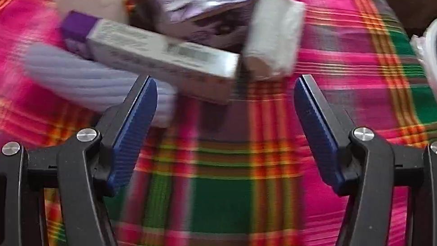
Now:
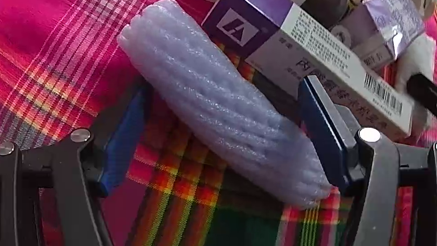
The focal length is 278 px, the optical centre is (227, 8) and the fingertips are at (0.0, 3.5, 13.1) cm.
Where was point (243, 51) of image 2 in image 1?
[88, 59]
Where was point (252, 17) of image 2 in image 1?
[76, 36]
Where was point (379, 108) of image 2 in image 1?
[183, 65]
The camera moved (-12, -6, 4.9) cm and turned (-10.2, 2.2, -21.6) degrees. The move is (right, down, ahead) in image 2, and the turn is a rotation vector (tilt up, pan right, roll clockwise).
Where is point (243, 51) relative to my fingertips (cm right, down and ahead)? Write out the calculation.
In image 1: (88, 59)
Lens distortion: too large to triangulate
Depth by eye: about 13.8 cm
Right of the camera = (x - centre x) * depth / focal length = (243 - 227) * 13.8 / 278 = 0.8 cm
Down from the camera = (y - centre y) * depth / focal length = (51 - 8) * 13.8 / 278 = 2.1 cm
Offset = (right, down, depth) - fingertips = (0.8, 2.1, 13.8) - (0.0, 3.5, 13.1) = (0.8, -1.4, 0.7) cm
Between the fingers? maybe
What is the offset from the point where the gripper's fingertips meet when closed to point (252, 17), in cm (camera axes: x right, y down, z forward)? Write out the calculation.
In image 1: (76, 36)
Lens distortion: too large to triangulate
Depth by eye: about 12.4 cm
Right of the camera = (x - centre x) * depth / focal length = (252 - 227) * 12.4 / 278 = 1.1 cm
Down from the camera = (y - centre y) * depth / focal length = (17 - 8) * 12.4 / 278 = 0.4 cm
Offset = (right, down, depth) - fingertips = (1.1, 0.4, 12.4) - (0.0, 3.5, 13.1) = (1.1, -3.1, -0.7) cm
Between the fingers? no
